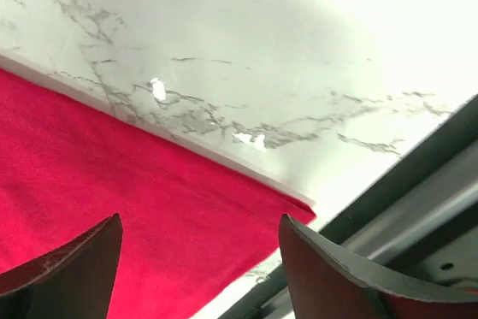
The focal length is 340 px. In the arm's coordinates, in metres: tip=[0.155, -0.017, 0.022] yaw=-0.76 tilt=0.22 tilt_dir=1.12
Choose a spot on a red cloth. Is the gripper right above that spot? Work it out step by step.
Red cloth: pixel (32, 165)
Where the gripper would land: (200, 198)
Offset right in the picture ≈ -0.077 m
Offset up in the picture ≈ 0.020 m
Picture right, in the arm's axes = (cos(yaw), sin(yaw)) = (cos(-0.76), sin(-0.76)) = (0.725, -0.689)
Picture up, in the arm's axes = (-sin(yaw), cos(yaw)) = (0.689, 0.725)
Move = offset right × picture right + offset up × picture up = -0.077 × (0.725, -0.689) + 0.020 × (0.689, 0.725) = (-0.042, 0.068) m
New position = tip + move = (0.155, -0.017) + (-0.042, 0.068) = (0.113, 0.051) m
Length of the move = √((-0.042)² + 0.068²) = 0.080 m
Lined up (within 0.02 m)? 0.080 ≥ 0.02, so no
